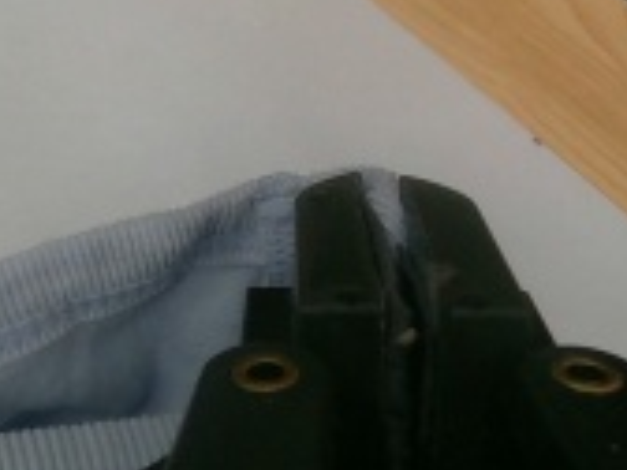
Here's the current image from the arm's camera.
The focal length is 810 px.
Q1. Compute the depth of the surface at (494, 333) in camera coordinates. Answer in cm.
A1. roughly 8.0 centimetres

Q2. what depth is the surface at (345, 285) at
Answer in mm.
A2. roughly 85 millimetres

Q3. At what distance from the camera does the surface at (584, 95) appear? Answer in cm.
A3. roughly 29.9 centimetres

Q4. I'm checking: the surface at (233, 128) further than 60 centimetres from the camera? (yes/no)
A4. no

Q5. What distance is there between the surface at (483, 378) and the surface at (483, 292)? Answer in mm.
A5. roughly 9 millimetres

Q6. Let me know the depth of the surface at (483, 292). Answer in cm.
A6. roughly 8.3 centimetres

